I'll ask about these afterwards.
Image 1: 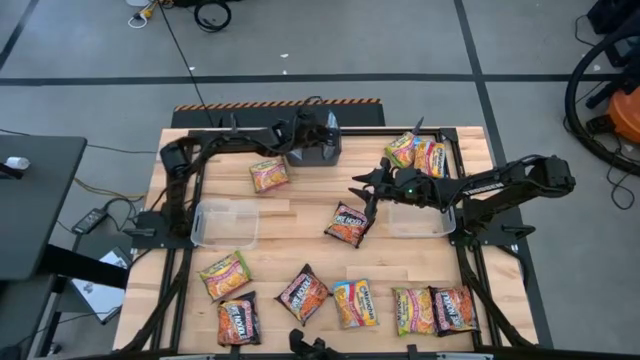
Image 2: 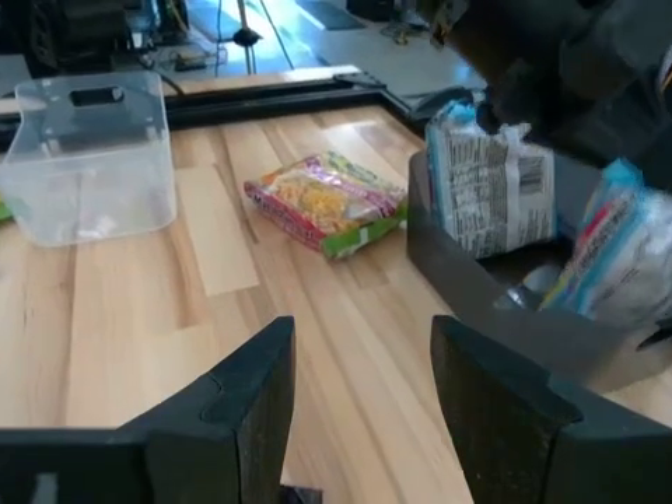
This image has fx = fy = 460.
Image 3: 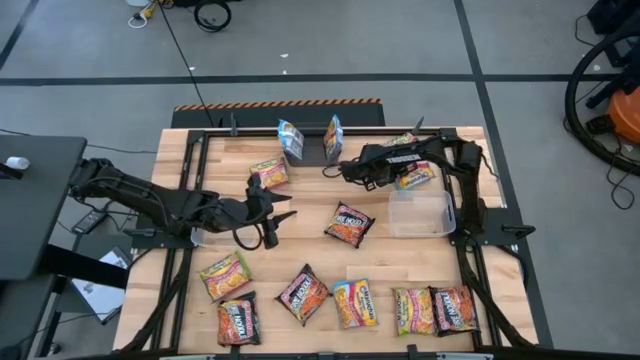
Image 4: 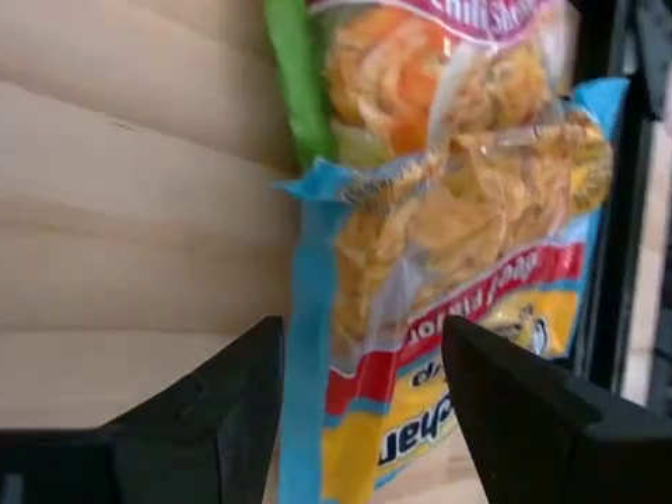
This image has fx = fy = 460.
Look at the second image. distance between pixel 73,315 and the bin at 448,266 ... 10.6 inches
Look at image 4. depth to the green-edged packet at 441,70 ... 5.5 inches
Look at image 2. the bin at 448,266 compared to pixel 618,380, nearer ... Pixel 618,380
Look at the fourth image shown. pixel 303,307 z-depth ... 5.2 inches
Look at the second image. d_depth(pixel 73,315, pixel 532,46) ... 4.4 inches
